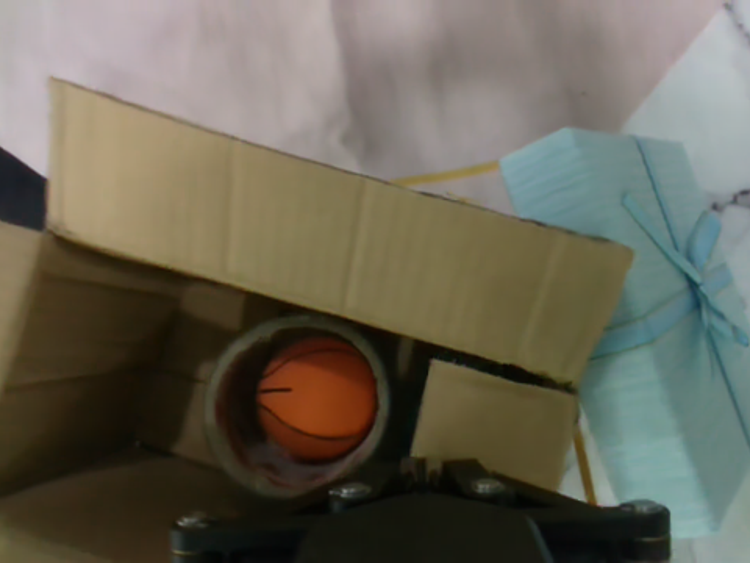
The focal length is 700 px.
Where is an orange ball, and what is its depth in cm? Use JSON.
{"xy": [319, 380], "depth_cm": 33.5}
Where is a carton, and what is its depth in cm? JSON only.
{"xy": [211, 235], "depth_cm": 24.4}
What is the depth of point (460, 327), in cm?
24.3
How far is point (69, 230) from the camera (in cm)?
25.5
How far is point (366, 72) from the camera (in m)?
0.40
